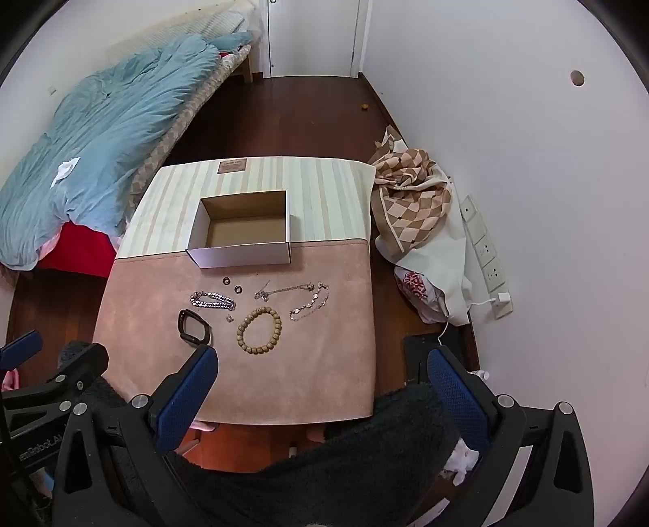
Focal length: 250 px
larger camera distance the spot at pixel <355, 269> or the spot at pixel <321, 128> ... The spot at pixel <321, 128>
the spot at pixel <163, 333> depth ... 0.380 m
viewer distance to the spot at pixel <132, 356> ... 0.352 m
